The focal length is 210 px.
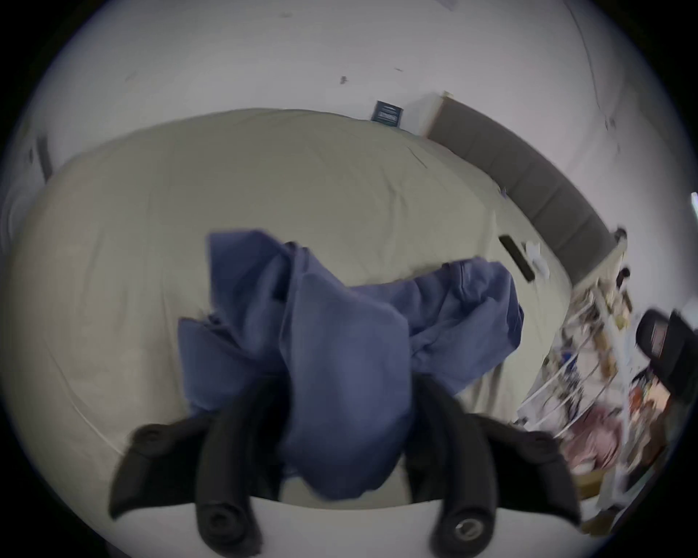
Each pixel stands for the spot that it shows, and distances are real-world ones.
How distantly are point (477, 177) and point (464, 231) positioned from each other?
53.0 cm

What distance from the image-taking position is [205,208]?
215 millimetres

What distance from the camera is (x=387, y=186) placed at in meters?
0.379

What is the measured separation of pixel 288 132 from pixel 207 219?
395 millimetres

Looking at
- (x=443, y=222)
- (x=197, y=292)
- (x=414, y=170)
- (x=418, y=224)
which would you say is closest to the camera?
(x=197, y=292)

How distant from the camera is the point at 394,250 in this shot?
0.274 meters

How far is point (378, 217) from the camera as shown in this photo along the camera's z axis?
0.307m

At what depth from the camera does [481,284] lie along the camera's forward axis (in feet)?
0.646

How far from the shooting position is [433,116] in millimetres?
908

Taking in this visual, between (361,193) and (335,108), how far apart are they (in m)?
0.832

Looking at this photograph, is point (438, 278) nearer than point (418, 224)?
Yes

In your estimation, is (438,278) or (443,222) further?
(443,222)

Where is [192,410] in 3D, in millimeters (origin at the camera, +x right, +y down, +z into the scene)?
(-114, 96, 102)

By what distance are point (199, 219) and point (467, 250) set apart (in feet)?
1.412

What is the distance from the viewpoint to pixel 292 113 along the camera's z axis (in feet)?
1.954

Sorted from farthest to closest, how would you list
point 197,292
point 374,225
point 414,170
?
point 414,170 → point 374,225 → point 197,292

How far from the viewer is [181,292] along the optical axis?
5.97 inches

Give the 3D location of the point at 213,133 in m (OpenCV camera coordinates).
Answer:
(-0.345, -0.374, 0.360)

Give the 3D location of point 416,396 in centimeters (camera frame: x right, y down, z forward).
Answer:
(3.0, 5.3, 8.1)

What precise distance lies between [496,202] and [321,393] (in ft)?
2.708

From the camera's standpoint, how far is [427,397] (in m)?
0.073

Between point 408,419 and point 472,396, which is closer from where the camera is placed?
point 408,419

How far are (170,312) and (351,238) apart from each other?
8.64 inches
